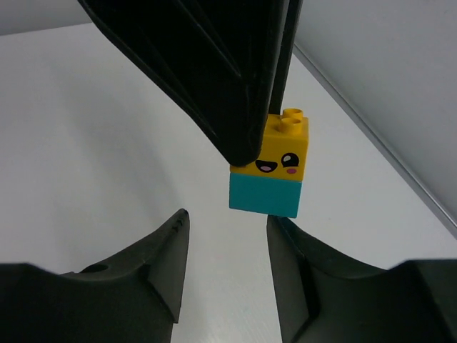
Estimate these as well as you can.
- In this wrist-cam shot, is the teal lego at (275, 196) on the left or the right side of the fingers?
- The answer is right.
